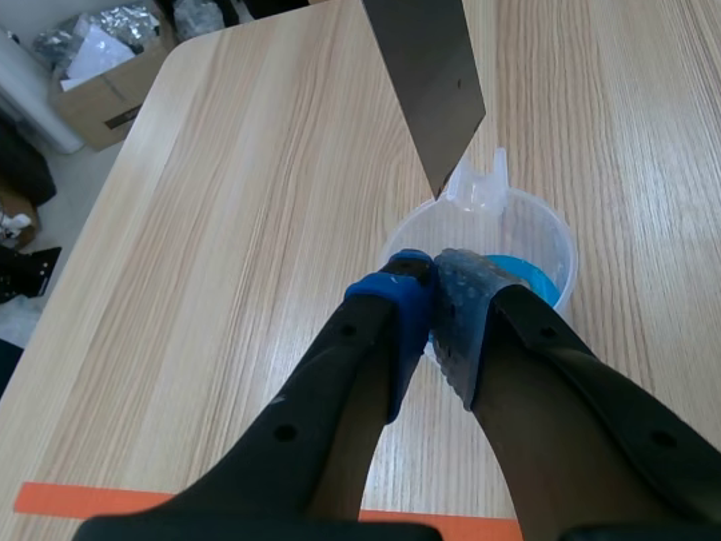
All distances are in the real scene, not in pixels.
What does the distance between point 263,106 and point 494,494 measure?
0.418 metres

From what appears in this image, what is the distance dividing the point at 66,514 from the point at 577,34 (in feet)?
1.726

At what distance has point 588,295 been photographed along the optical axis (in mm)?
306

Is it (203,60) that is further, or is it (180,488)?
(203,60)

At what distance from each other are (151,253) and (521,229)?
0.329 m

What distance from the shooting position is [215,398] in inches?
14.07

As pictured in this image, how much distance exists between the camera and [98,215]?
524mm

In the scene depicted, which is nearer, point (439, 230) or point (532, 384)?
point (532, 384)

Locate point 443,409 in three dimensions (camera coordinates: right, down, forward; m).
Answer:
(0.048, 0.080, 0.299)

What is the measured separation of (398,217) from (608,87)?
7.37 inches

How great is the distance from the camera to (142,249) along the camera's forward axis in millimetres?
472

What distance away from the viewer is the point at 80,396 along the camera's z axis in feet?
1.318

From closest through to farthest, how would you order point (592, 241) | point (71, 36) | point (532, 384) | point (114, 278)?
point (532, 384), point (592, 241), point (114, 278), point (71, 36)

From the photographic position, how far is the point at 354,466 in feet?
0.272

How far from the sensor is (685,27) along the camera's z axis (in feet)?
1.298

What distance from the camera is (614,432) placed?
0.212 feet

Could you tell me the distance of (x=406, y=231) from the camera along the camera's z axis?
0.883 ft

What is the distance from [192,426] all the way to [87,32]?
81.55 inches

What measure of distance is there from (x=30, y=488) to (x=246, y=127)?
0.349m

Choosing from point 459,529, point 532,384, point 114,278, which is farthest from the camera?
point 114,278

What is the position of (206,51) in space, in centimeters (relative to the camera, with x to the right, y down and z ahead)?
(-18.3, -26.0, 63.3)

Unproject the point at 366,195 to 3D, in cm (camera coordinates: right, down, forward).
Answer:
(0.5, -5.8, 41.3)

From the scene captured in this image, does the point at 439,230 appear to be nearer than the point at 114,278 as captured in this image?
Yes
